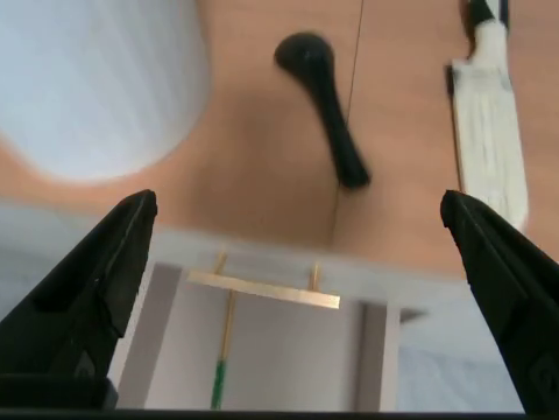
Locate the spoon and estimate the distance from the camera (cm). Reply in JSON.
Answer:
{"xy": [324, 105], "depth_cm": 30.2}

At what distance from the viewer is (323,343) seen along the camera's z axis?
0.633 m

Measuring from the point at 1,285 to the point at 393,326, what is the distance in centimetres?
104.6

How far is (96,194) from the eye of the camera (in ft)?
0.918

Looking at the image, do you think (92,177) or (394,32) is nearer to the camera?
(92,177)

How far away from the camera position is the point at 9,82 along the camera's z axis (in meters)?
0.175

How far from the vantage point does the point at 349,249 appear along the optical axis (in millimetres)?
279

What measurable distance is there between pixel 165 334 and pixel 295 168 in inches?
17.47

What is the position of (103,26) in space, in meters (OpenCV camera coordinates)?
(-0.082, -0.086, 0.175)

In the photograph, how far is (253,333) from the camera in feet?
2.090

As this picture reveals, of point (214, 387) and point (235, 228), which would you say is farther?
point (214, 387)

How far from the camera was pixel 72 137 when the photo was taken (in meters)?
0.219

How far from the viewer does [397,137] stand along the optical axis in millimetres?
316

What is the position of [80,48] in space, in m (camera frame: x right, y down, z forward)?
(-0.092, -0.075, 0.174)

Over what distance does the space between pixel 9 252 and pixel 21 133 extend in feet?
1.447

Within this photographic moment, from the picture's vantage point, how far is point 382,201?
29.3 centimetres

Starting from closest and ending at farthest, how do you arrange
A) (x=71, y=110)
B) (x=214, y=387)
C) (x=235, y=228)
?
1. (x=71, y=110)
2. (x=235, y=228)
3. (x=214, y=387)

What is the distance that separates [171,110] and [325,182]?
0.125 m
